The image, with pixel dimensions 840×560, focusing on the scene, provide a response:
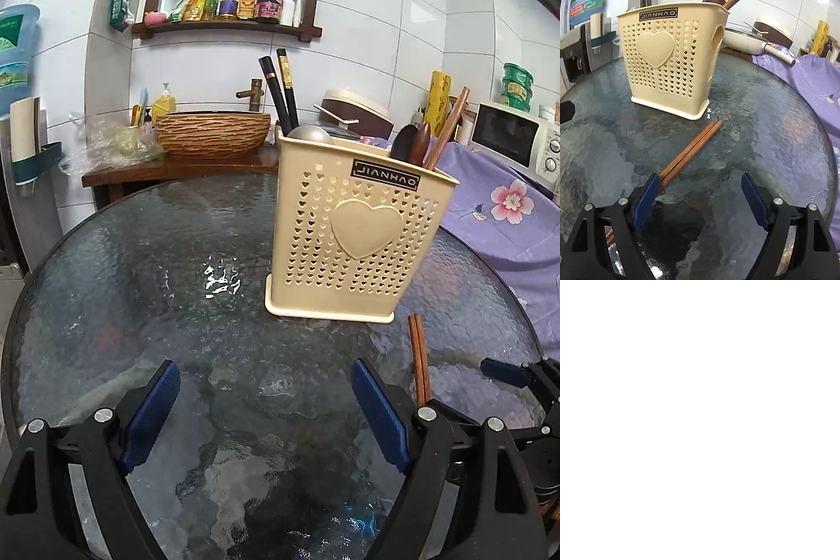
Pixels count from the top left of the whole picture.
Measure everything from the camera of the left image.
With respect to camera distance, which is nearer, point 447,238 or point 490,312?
point 490,312

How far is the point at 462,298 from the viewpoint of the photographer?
31.2 centimetres

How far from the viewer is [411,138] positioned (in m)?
0.191

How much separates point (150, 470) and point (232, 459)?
5.6 centimetres

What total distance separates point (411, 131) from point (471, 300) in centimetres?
26.0

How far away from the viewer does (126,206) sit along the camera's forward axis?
1.365ft

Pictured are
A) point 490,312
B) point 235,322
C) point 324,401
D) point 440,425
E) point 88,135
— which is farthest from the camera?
point 88,135

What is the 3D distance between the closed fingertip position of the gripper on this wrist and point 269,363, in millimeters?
79

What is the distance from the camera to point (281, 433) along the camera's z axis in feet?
0.518

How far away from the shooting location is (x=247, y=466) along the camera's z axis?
13.5 centimetres

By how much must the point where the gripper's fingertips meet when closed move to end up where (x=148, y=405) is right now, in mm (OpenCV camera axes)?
(-39, 4, -52)

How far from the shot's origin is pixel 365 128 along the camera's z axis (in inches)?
33.82

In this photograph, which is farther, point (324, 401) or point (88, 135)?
point (88, 135)

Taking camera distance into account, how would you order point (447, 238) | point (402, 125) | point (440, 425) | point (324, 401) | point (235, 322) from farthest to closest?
1. point (402, 125)
2. point (447, 238)
3. point (235, 322)
4. point (324, 401)
5. point (440, 425)

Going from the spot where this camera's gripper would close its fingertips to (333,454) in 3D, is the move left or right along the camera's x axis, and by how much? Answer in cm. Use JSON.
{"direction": "right", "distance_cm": 4.5}

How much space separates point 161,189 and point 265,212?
242mm

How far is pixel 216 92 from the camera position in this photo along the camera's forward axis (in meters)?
0.888

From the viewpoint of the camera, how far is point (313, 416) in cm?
17.0

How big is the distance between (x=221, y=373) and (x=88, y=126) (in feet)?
2.754

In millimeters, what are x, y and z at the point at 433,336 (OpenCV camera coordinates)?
(169, 59, 248)

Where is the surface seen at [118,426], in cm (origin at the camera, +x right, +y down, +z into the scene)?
(-5.1, 4.7, 6.3)

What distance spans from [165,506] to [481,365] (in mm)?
275

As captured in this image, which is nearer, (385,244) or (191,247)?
(385,244)

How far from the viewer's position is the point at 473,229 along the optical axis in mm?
613

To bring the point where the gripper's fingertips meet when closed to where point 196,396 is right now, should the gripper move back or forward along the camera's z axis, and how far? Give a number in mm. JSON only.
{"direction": "forward", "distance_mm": 42}

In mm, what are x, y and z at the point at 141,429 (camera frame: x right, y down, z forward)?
(-45, 49, 68)

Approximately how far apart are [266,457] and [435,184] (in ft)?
0.735
